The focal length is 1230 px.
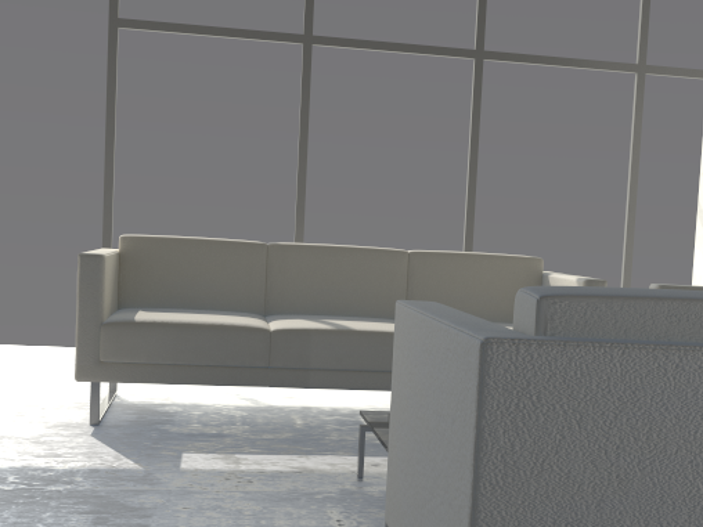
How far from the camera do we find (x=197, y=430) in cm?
428

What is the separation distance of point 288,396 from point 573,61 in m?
2.91

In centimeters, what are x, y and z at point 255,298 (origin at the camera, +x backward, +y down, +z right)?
(-494, 14, -38)

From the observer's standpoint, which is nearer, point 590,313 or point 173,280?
point 590,313

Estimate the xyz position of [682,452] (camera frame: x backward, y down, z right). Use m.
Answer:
(-1.61, 0.25, 0.45)

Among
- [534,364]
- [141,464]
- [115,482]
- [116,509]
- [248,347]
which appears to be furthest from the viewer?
[248,347]

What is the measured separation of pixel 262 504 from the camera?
10.5ft

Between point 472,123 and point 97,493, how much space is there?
4.20 meters

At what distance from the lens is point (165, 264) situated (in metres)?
4.89

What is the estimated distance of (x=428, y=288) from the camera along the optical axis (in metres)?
5.01

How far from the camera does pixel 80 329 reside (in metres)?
4.28

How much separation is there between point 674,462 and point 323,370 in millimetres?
2827

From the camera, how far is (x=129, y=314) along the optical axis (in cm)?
445

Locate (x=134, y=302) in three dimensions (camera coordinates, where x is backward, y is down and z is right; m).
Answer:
(-4.89, 0.16, -0.84)

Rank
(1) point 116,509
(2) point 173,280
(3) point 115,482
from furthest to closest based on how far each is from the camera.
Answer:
1. (2) point 173,280
2. (3) point 115,482
3. (1) point 116,509

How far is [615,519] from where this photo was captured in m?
1.60

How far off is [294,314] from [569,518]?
340cm

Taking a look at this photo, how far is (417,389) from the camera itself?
2.06 meters

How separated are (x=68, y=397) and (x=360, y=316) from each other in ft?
3.92

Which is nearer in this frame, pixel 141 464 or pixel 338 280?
pixel 141 464

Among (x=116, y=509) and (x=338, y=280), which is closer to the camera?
(x=116, y=509)

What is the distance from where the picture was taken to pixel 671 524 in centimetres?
161

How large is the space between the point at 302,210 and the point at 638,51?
2.15 meters
